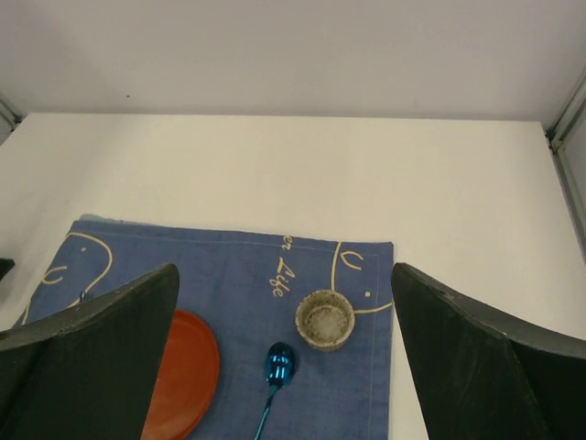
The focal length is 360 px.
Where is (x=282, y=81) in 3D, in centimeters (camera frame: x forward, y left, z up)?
(68.2, 2.0, 27.0)

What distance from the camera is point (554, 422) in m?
0.062

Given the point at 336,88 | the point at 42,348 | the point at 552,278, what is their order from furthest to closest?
the point at 336,88 > the point at 552,278 > the point at 42,348

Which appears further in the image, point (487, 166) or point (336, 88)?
point (336, 88)

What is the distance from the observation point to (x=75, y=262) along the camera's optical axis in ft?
1.896

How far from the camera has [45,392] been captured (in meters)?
0.069

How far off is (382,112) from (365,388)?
508 millimetres

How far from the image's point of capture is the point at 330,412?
16.13 inches

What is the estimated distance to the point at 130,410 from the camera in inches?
4.14

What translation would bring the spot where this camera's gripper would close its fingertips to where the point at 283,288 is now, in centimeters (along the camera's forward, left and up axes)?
(35.9, 1.0, -7.2)

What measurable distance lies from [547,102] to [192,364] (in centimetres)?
71.8

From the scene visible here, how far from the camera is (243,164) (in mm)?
664

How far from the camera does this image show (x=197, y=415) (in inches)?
16.46

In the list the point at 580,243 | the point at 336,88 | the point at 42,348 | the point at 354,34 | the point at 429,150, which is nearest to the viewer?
the point at 42,348

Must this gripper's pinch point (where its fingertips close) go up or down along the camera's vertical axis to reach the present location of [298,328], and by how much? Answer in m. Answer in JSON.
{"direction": "down", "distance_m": 0.108}

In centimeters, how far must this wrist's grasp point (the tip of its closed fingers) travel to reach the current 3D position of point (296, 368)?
33.3

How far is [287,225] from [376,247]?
143mm

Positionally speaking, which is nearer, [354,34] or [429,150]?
[354,34]

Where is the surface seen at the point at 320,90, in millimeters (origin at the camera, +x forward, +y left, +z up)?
(685, -54, 254)

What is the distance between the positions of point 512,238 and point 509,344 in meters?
0.516

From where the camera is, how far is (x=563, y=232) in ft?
1.676

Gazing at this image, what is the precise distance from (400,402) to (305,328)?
139 mm

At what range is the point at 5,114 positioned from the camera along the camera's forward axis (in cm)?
86.1

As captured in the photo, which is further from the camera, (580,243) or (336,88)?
(336,88)

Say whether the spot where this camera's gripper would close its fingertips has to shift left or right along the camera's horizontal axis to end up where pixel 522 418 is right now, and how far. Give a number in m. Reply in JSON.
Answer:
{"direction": "right", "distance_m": 0.048}

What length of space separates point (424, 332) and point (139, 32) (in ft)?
2.392

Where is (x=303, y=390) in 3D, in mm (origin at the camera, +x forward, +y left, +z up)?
(427, -13, -199)
